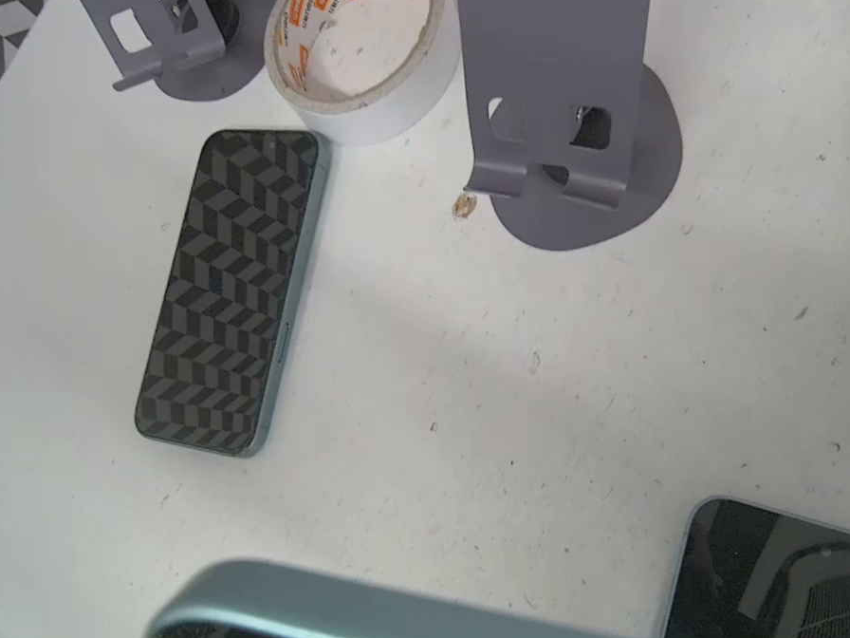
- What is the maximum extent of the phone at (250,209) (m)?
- A ruler laid along the phone at (250,209) would read about 0.147 m.
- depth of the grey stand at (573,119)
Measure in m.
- Looking through the camera, the grey stand at (573,119) is about 0.210 m away.
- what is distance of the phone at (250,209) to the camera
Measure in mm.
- From the lens, the phone at (250,209) is about 304 mm away.
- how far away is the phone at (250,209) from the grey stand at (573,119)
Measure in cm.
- The distance of the grey stand at (573,119) from the phone at (250,209) is about 16.7 cm.
